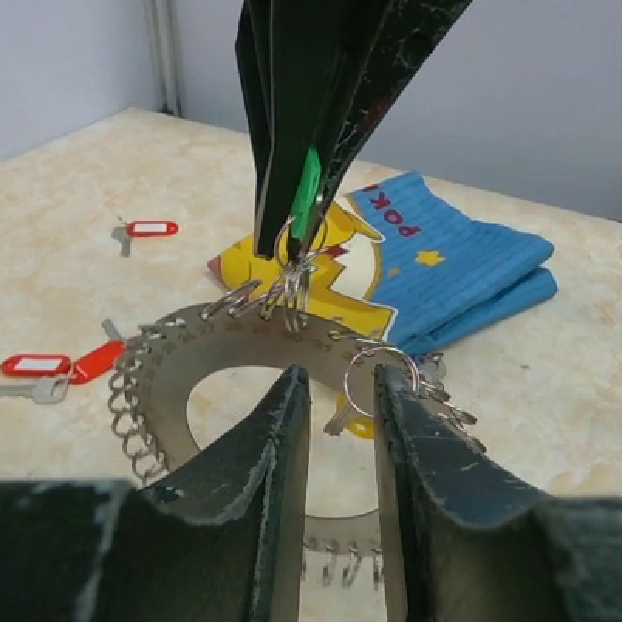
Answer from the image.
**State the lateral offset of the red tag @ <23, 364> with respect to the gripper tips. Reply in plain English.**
8.8 inches left, roughly.

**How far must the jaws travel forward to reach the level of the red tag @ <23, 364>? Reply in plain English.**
6.1 inches or so.

